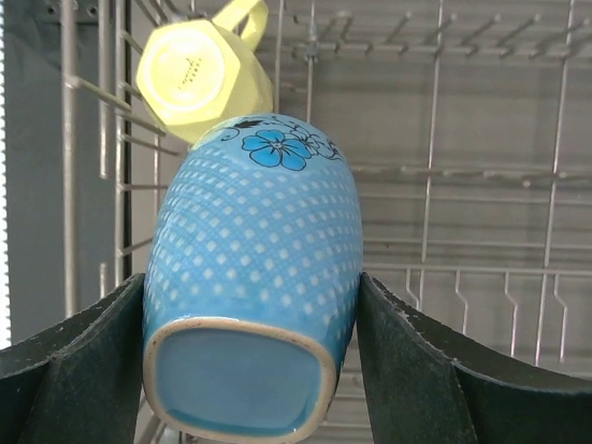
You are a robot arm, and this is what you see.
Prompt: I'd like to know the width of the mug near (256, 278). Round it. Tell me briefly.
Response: roughly 6 centimeters

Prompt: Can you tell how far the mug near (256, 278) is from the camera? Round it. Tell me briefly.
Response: 10 centimeters or so.

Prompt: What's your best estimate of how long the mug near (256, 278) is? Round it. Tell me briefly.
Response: 11 centimeters or so.

